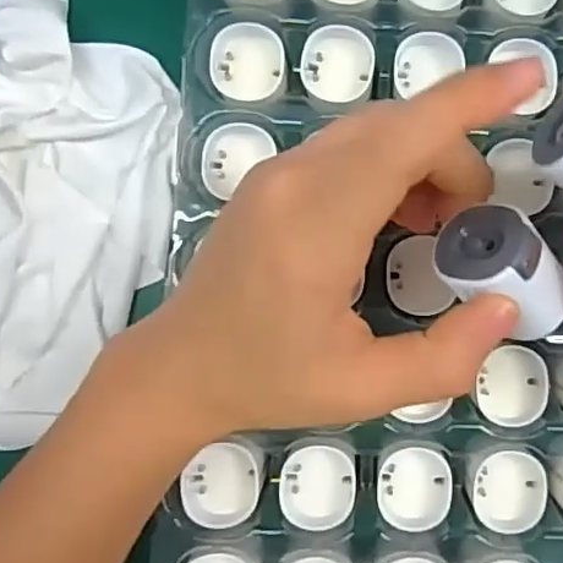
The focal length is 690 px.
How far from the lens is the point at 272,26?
0.266 m

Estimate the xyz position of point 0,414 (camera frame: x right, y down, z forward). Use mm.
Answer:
(-110, 52, 315)

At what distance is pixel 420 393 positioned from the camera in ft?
0.602

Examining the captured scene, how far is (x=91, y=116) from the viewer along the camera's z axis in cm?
30.4

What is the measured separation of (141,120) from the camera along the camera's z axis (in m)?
0.303

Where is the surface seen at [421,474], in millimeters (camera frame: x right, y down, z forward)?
(57, 75, 274)

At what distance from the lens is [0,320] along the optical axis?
31.2 centimetres

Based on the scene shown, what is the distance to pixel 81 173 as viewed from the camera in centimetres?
30.9

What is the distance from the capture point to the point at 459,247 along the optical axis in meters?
0.193

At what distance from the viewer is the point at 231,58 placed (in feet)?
0.914

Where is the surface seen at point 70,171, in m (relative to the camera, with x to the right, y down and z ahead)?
(-0.085, -0.048, 0.308)

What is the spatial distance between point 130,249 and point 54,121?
60 mm

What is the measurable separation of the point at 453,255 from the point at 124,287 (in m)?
0.159

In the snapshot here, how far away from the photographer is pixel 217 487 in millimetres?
284
